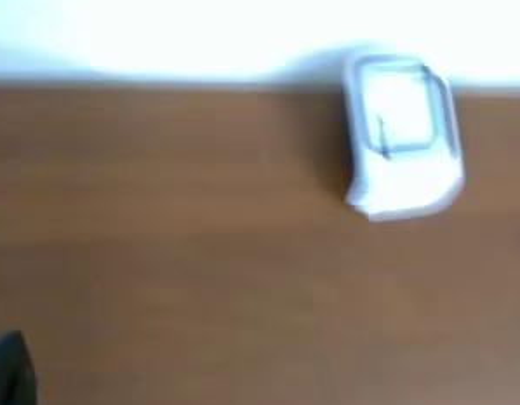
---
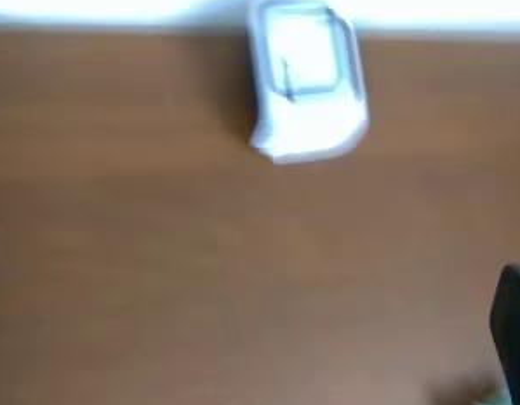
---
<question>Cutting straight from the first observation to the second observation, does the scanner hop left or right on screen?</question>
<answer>Left.</answer>
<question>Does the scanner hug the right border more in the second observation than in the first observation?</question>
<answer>No.</answer>
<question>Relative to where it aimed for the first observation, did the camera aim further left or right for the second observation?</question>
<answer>Right.</answer>
